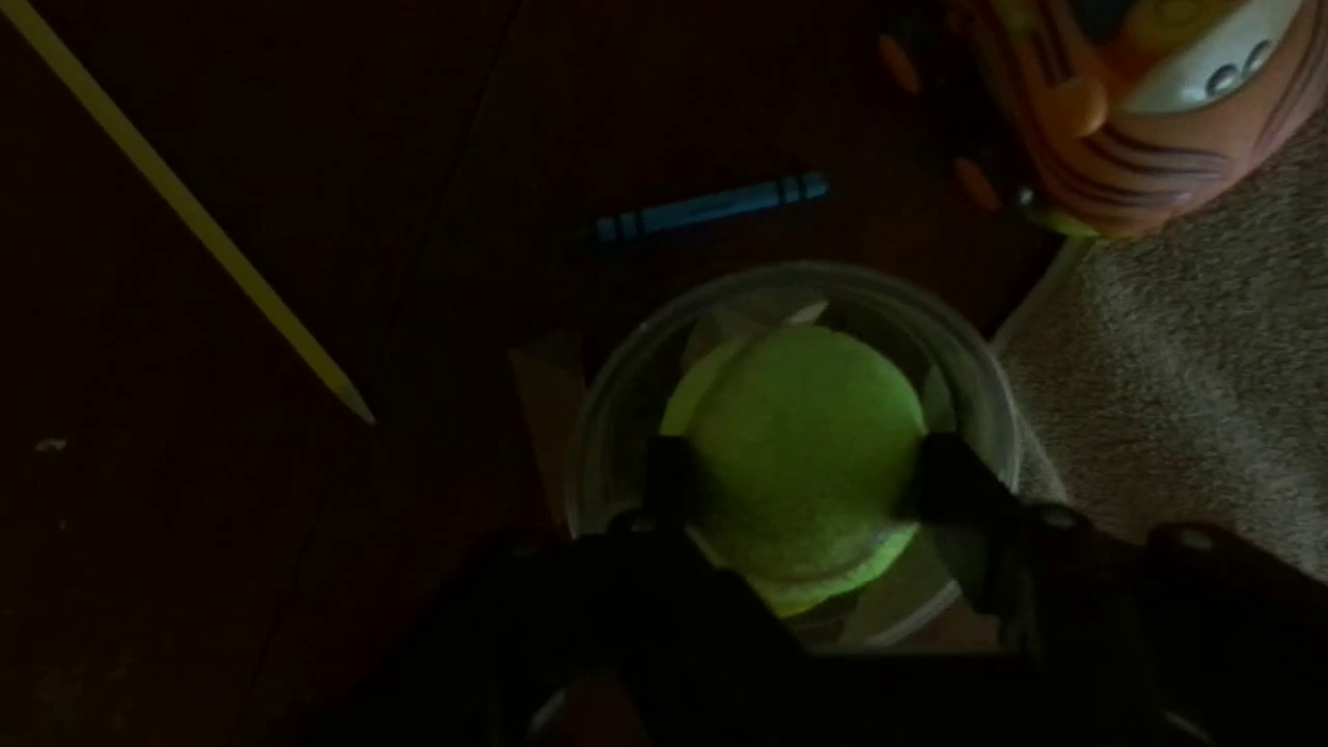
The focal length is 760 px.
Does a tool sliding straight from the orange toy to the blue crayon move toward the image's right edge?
no
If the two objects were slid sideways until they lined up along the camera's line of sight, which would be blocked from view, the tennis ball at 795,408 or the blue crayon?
the blue crayon
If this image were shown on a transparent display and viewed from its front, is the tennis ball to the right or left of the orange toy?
left
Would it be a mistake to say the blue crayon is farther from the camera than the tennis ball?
no
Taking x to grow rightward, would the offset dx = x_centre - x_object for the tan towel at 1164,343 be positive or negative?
negative
